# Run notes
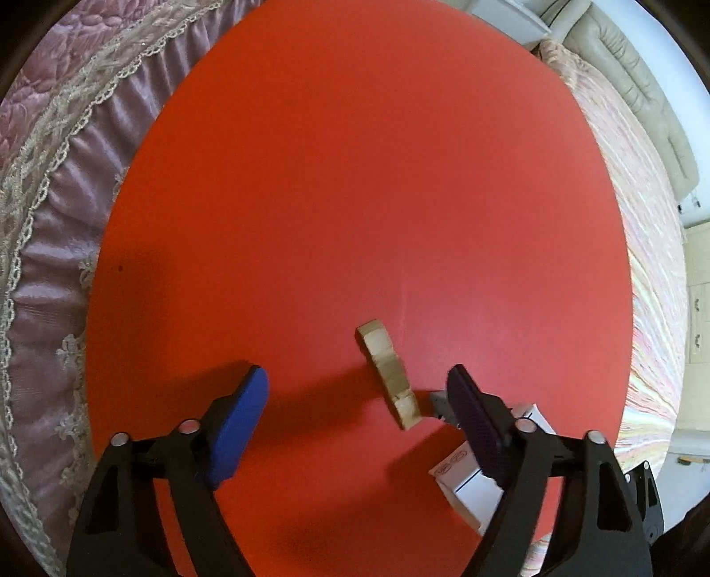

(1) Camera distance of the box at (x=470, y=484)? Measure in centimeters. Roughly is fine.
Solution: 10
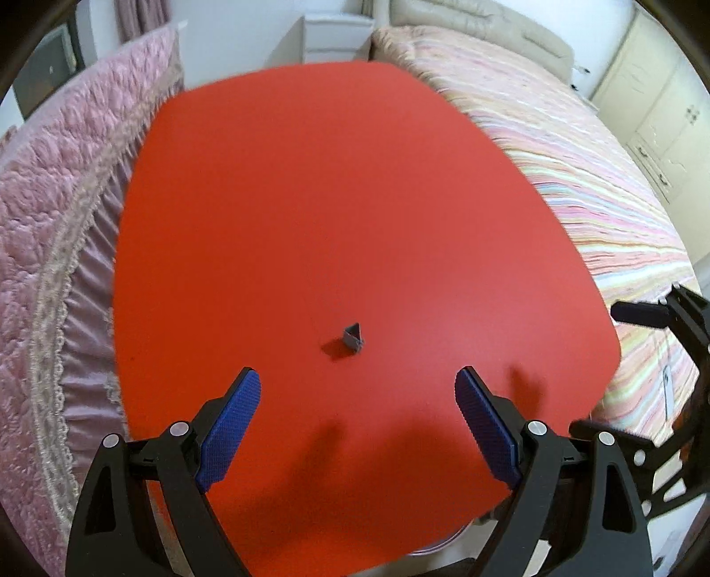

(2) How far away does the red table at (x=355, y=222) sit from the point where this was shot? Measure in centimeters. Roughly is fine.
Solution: 24
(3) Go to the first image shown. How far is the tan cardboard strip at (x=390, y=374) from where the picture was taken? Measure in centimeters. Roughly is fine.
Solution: 13
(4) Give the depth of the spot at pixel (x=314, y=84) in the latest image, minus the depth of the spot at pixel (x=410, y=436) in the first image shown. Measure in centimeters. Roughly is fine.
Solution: 23
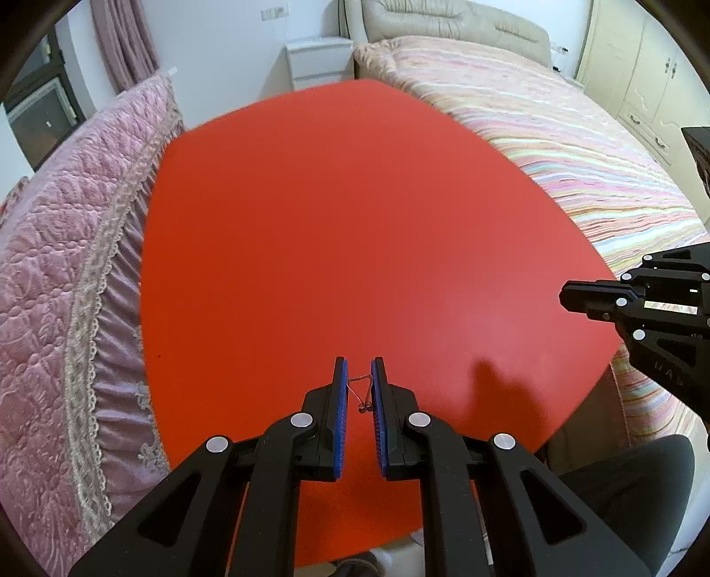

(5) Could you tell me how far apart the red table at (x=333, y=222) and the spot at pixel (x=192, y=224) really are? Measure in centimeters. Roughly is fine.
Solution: 18
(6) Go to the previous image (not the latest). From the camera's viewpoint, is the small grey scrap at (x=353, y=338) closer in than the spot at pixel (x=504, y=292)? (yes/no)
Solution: Yes
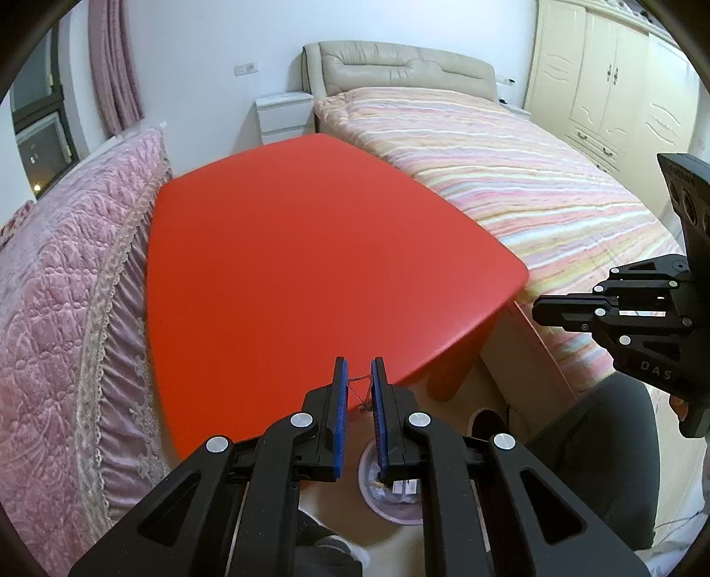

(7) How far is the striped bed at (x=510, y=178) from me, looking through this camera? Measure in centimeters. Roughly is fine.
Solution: 71
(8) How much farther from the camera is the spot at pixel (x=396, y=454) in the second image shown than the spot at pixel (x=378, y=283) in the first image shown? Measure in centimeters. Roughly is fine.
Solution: 3
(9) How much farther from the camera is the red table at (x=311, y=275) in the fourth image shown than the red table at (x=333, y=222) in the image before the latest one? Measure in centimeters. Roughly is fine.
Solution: 7
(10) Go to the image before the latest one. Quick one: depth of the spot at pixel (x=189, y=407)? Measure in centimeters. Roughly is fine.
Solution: 19
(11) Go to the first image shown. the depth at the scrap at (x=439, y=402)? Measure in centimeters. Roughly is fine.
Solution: 13
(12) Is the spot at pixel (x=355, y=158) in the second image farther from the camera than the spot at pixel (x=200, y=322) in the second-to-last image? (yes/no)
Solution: Yes
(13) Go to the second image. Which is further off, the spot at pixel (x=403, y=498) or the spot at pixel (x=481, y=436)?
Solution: spot at pixel (x=403, y=498)
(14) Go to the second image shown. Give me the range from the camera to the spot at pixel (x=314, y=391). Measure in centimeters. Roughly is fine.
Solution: 18
